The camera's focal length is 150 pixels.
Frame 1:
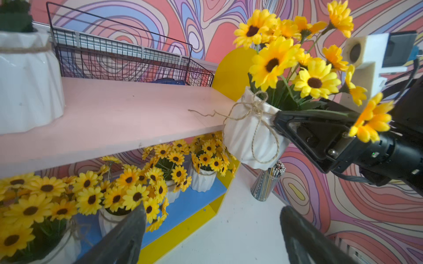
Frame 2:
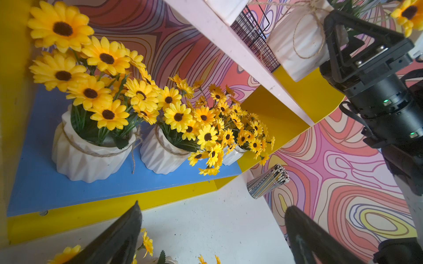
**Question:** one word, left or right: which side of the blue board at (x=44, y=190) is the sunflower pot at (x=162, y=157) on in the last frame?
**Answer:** Right

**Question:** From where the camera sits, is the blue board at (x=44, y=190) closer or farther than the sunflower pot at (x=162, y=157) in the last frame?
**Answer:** Closer

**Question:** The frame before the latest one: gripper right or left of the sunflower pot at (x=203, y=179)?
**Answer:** Right

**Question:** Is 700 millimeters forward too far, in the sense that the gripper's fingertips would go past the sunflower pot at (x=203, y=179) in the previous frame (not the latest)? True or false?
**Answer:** True

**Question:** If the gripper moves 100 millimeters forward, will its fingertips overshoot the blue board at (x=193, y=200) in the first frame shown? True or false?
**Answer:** False

